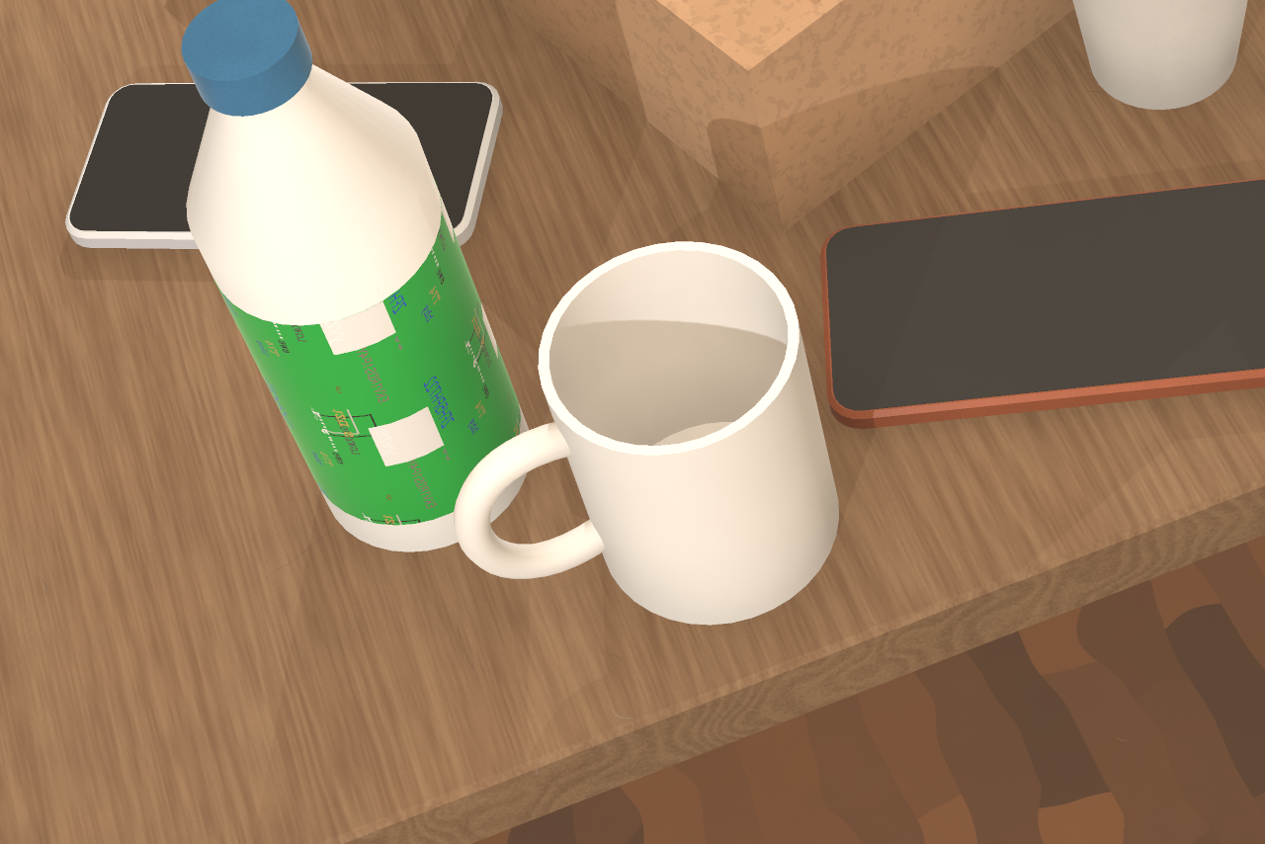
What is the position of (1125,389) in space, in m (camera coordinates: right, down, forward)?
(0.142, -0.009, 0.776)

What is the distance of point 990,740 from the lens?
5.459 feet

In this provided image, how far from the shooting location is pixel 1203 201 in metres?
0.808

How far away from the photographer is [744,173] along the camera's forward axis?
0.837m

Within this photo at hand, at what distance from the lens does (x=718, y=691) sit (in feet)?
2.469

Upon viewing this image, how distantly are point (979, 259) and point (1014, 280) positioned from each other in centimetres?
1.3

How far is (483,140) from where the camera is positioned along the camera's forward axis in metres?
0.877

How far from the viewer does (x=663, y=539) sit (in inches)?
28.72

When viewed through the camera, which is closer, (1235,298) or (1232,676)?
(1235,298)

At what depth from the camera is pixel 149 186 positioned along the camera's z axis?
0.893 m

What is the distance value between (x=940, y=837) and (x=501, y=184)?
85.7 centimetres

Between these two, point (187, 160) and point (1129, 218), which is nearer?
point (1129, 218)

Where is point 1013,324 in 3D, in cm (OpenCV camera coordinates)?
(11.3, -2.9, 79.5)

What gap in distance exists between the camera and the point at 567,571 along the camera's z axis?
2.572 feet

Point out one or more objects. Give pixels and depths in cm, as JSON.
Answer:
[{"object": "mug", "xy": [670, 383], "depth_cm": 78.2}]

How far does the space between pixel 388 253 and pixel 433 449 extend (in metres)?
0.081

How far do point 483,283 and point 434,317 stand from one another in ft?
0.416
